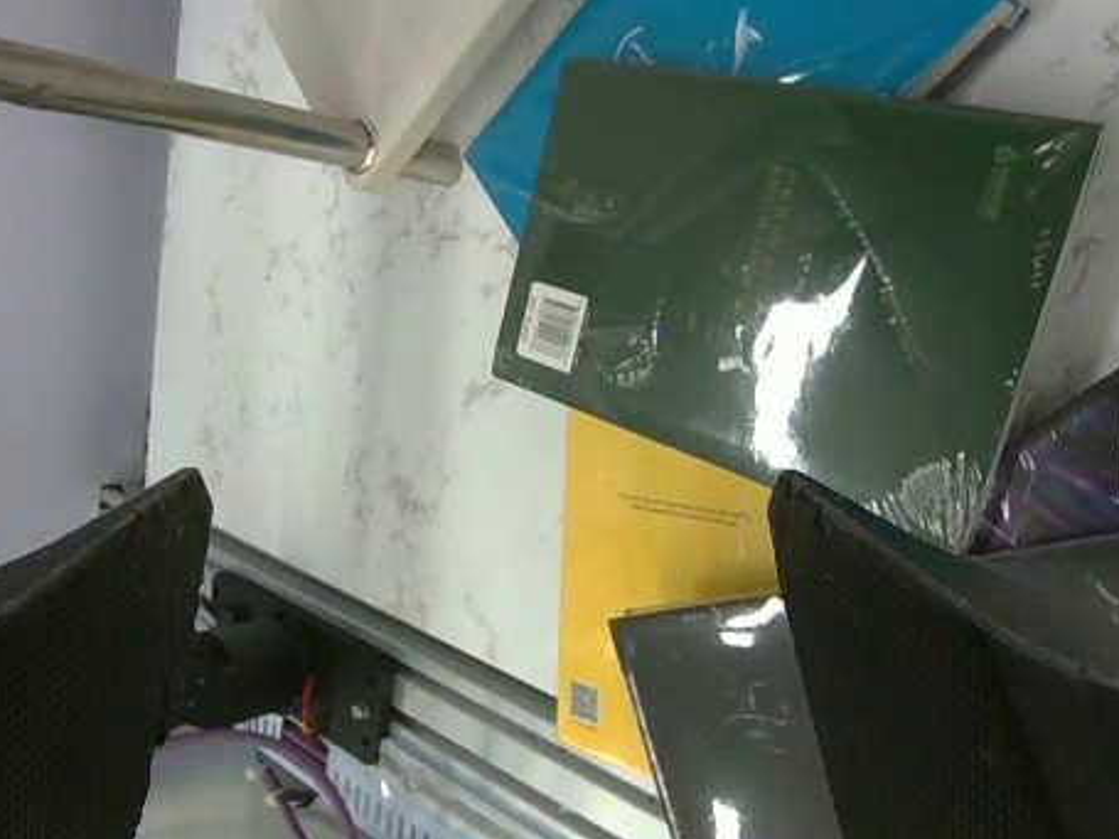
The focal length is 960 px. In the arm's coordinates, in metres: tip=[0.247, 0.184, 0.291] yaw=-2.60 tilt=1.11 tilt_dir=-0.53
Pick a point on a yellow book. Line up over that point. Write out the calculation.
Yellow book: pixel (665, 530)
Spot straight below the gripper: (982, 432)
Gap right in the picture ≈ -0.147 m
Gap up in the picture ≈ -0.048 m
Picture right, in the arm's axes = (cos(yaw), sin(yaw)) = (cos(-2.60), sin(-2.60)) = (-0.857, -0.516)
Picture up, in the arm's axes = (-sin(yaw), cos(yaw)) = (0.516, -0.857)
Move = gap right · picture right + gap up · picture up = -0.147 · (-0.857, -0.516) + (-0.048) · (0.516, -0.857) = (0.101, 0.117) m
New position = tip + move = (0.247, 0.184) + (0.101, 0.117) = (0.348, 0.301) m
Distance to move = √(0.101² + 0.117²) = 0.155 m
Already lined up (within 0.02 m)? 0.155 ≥ 0.02, so no
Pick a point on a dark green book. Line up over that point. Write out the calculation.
Dark green book: pixel (775, 279)
Spot straight below the gripper: (982, 432)
Gap right in the picture ≈ -0.070 m
Gap up in the picture ≈ 0.058 m
Picture right, in the arm's axes = (cos(yaw), sin(yaw)) = (cos(-2.60), sin(-2.60)) = (-0.857, -0.516)
Picture up, in the arm's axes = (-sin(yaw), cos(yaw)) = (0.516, -0.857)
Move = gap right · picture right + gap up · picture up = -0.070 · (-0.857, -0.516) + 0.058 · (0.516, -0.857) = (0.090, -0.014) m
New position = tip + move = (0.247, 0.184) + (0.090, -0.014) = (0.337, 0.170) m
Distance to move = √(0.090² + (-0.014)²) = 0.091 m
Already lined up (within 0.02 m)? 0.091 ≥ 0.02, so no
